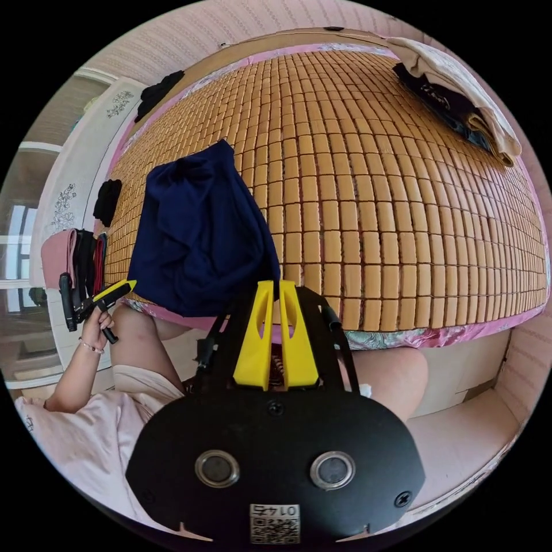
Input: How far does the surface at x=368, y=329 lie from the point of view of this shot? Measure in mm. Roughly is fine.
Output: 167 millimetres
Input: How far back from the lens is the surface at x=288, y=271? Measure in mm. Roughly is fine.
Output: 196 millimetres
Input: How much distance separates the camera from the surface at x=153, y=330? Measure in mm. Roughly is fine.
Output: 394 millimetres
Input: How far back from the lens is the surface at x=365, y=226? Measure in mm. Roughly is fine.
Output: 164 millimetres
